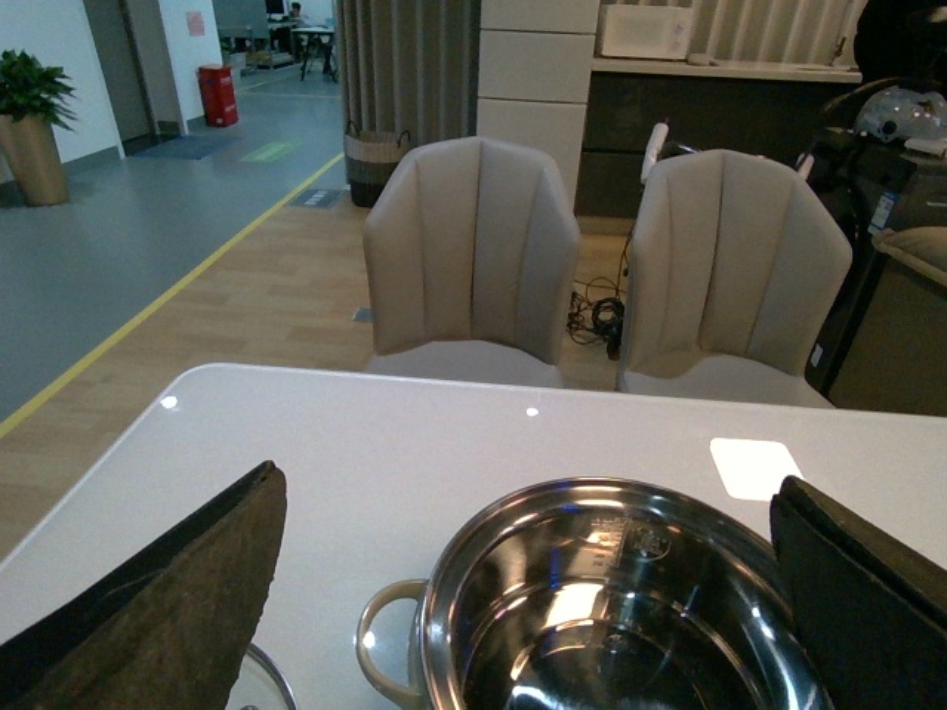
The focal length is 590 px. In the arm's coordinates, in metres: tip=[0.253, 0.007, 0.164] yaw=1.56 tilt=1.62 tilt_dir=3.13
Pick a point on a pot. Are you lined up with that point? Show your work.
Pot: pixel (446, 623)
Spot straight below the gripper: below the image
Offset right in the image: about -0.016 m
Offset up in the image: about 0.147 m
Image right, in the arm's axes = (cos(yaw), sin(yaw)) = (cos(1.56), sin(1.56)) = (0.011, 1.000)
Image up, in the arm's axes = (-sin(yaw), cos(yaw)) = (-1.000, 0.011)
Move = offset right * image right + offset up * image up = -0.016 * (0.011, 1.000) + 0.147 * (-1.000, 0.011) = (-0.147, -0.014) m
Goal = tip + move = (0.253, 0.007) + (-0.147, -0.014) = (0.106, -0.007) m
Distance to move = sqrt((-0.147)^2 + (-0.014)^2) = 0.148 m
Lined up (within 0.02 m)? 0.148 >= 0.02, so no
